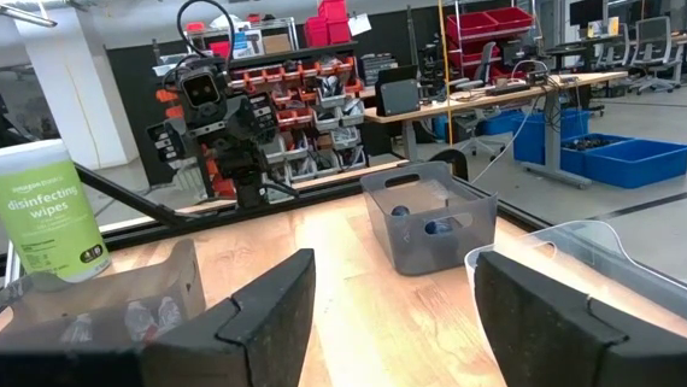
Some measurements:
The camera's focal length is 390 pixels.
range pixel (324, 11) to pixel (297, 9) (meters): 1.99
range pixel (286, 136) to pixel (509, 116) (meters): 2.16
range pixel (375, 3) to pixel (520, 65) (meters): 1.95
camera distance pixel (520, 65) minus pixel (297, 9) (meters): -1.25
